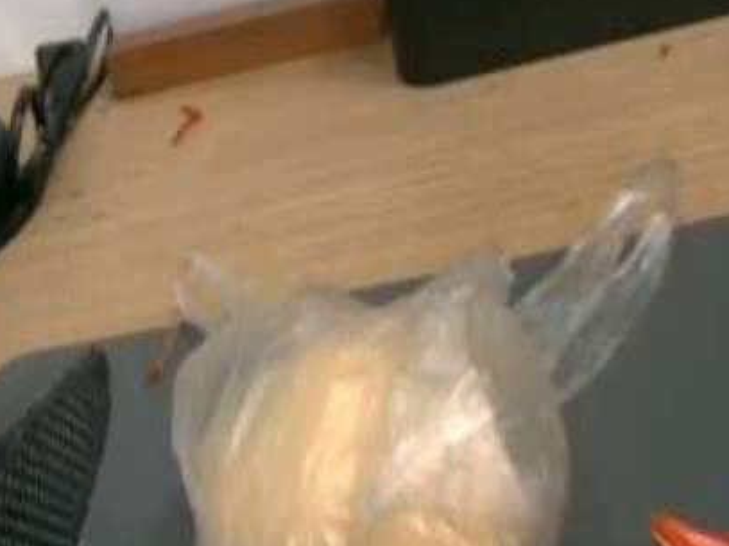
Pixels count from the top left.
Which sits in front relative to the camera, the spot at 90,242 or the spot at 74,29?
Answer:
spot at 90,242
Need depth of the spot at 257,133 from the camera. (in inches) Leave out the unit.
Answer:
16.7
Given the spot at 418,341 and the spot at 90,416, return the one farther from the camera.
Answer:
spot at 418,341
